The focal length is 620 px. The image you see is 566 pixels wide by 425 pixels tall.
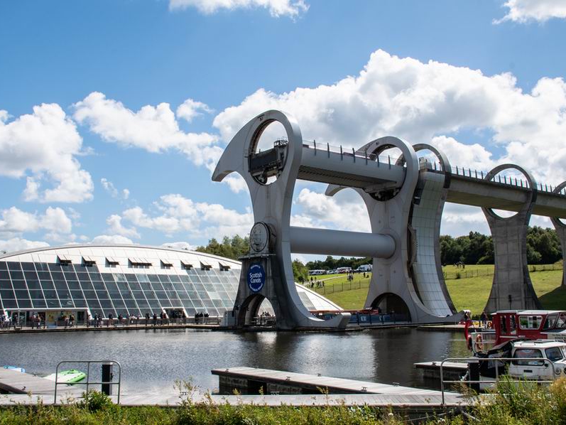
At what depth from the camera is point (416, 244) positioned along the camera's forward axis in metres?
57.4

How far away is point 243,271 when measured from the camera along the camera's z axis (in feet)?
167

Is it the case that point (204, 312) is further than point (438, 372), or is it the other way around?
point (204, 312)

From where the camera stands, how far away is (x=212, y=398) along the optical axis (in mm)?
14005

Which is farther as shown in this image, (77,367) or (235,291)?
(235,291)

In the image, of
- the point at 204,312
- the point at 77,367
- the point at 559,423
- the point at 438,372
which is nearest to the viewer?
the point at 559,423

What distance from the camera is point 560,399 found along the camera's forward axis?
10.3 m

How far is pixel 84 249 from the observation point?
61810mm

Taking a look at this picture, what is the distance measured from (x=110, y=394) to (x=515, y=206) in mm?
60638

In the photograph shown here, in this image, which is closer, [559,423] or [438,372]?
[559,423]

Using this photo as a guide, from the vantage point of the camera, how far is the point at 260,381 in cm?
1827

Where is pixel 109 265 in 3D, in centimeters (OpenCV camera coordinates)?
(-1735, 528, 6139)

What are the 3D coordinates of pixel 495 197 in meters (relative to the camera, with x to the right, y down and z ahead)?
(21.83, -1.50, 64.02)

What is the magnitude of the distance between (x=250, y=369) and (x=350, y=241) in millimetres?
33934

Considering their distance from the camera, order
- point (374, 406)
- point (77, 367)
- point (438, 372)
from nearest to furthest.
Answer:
point (374, 406)
point (438, 372)
point (77, 367)

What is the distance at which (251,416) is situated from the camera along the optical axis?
35.0 feet

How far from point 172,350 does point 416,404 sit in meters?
20.4

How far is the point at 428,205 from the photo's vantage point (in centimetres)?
5819

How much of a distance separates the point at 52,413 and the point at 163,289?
51.2m

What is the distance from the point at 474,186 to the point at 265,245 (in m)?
24.9

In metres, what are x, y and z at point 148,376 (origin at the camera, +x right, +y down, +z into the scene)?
(-4.77, 5.79, 21.79)

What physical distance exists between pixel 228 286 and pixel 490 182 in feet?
96.4

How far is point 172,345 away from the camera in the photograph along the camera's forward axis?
34.2m
